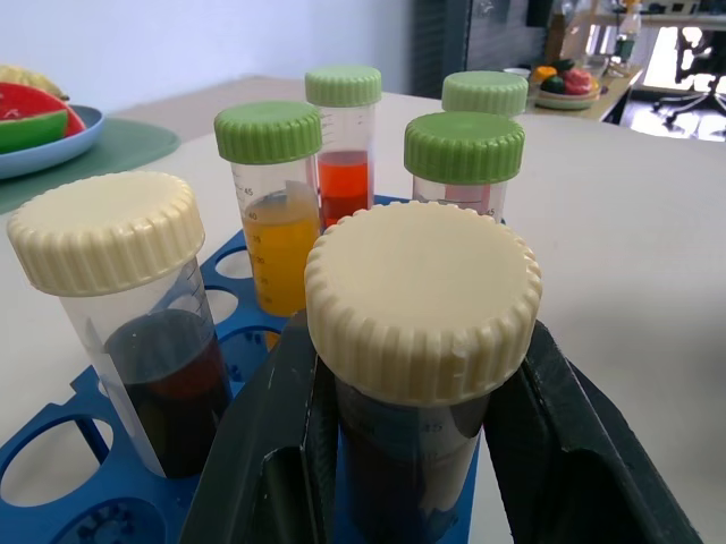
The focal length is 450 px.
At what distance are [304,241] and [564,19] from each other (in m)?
1.472

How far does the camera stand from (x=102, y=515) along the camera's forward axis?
115 mm

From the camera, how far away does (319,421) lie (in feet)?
0.232

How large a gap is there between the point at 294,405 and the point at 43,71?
644mm

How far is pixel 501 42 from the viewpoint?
3.640ft

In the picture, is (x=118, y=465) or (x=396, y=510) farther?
(x=118, y=465)

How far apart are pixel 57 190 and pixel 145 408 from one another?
0.173 feet

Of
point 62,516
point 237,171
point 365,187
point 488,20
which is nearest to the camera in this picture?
point 62,516

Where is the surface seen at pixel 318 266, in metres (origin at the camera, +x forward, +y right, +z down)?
(0.071, -0.007, -0.001)

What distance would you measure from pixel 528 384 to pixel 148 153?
0.478 metres

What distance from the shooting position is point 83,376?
0.150 metres

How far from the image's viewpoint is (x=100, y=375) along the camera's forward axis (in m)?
0.103

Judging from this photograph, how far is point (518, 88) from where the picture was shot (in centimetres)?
17.6

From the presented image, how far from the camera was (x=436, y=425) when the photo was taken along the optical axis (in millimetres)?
72

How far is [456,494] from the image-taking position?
91 mm

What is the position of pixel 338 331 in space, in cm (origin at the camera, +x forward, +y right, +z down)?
(6.3, -0.3, 0.8)

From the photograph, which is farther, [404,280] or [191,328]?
[191,328]

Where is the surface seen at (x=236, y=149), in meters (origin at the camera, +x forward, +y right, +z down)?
(0.137, -0.038, -0.039)

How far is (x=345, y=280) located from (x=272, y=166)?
0.277 feet

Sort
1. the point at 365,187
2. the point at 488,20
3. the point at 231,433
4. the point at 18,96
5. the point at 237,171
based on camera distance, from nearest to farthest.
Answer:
the point at 231,433
the point at 237,171
the point at 365,187
the point at 18,96
the point at 488,20

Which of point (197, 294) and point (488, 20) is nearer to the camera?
point (197, 294)

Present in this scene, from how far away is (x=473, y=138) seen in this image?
122 mm

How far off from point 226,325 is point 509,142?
11.7cm
